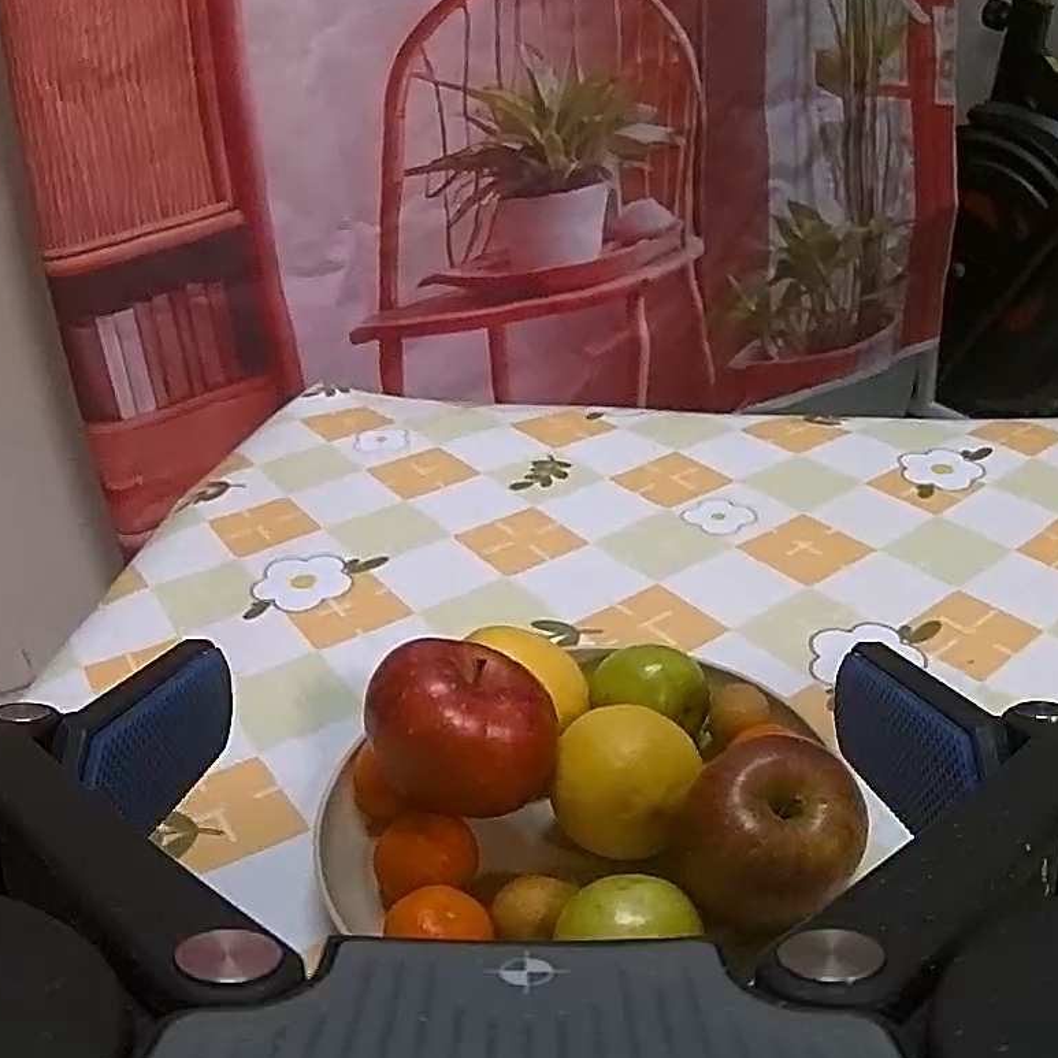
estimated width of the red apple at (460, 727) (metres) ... 0.066
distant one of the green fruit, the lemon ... lemon
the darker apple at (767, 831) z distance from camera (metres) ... 0.287
